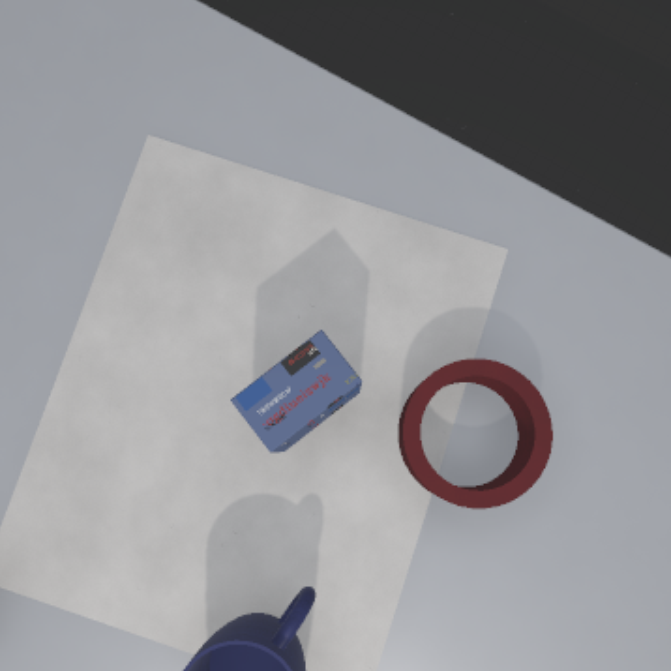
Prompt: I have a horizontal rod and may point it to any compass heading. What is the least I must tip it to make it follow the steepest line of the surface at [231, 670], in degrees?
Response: 0°

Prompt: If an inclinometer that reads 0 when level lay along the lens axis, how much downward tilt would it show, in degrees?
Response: 81°

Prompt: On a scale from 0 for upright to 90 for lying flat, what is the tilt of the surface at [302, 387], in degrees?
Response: 90°

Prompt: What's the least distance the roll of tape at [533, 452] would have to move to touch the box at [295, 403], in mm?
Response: 34 millimetres

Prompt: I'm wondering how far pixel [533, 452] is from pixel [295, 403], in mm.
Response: 164 millimetres

